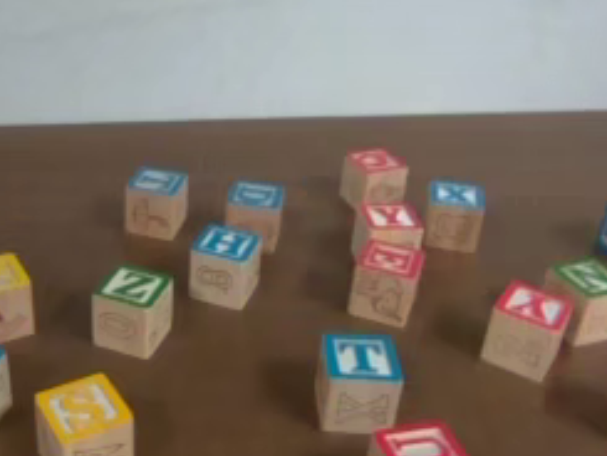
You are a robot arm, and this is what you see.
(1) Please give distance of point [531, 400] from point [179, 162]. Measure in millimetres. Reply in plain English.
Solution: The Euclidean distance from point [531, 400] to point [179, 162] measures 291 mm.
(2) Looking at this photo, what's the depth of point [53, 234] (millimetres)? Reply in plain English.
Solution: The camera sees point [53, 234] at a depth of 465 mm.
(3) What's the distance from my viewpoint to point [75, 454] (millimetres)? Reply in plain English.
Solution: In camera coordinates, point [75, 454] has a depth of 291 mm.
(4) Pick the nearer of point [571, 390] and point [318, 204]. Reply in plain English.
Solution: Of point [571, 390] and point [318, 204], the one in front from the camera's view is point [571, 390].
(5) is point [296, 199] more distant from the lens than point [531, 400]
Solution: Yes.
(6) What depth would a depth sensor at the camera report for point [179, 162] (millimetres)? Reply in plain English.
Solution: Point [179, 162] appears at a camera distance of 566 mm.
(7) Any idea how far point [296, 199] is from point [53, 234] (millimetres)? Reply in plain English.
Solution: The real-world distance between point [296, 199] and point [53, 234] is approximately 161 mm.
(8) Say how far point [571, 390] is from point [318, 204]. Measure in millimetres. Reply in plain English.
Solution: The direct distance between point [571, 390] and point [318, 204] works out to 199 mm.
